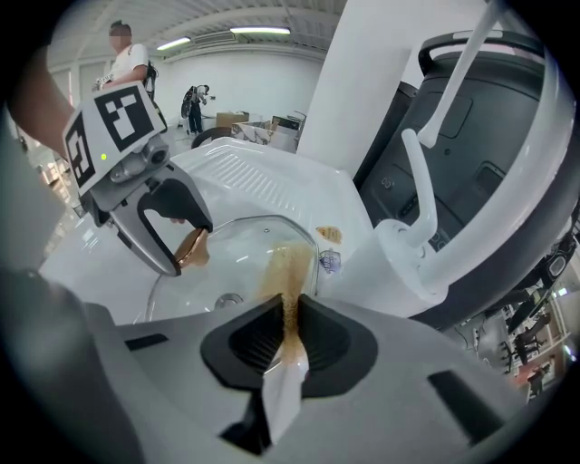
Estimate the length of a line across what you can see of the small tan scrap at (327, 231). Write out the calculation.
Actual size ~ 4.2 cm
Edge pixels: (319, 227), (341, 238)
Size in pixels = sqrt((341 - 319)**2 + (238 - 227)**2) = 25 px
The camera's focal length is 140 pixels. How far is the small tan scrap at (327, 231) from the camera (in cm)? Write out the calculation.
Distance from the camera = focal length * actual size / size in pixels = 140 * 4.2 / 25 = 23.5 cm
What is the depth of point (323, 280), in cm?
14.8
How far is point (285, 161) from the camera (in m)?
0.42
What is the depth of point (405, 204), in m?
0.29
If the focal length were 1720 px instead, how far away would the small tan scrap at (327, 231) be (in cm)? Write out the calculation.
Distance from the camera = focal length * actual size / size in pixels = 1720 * 4.2 / 25 = 289.0 cm
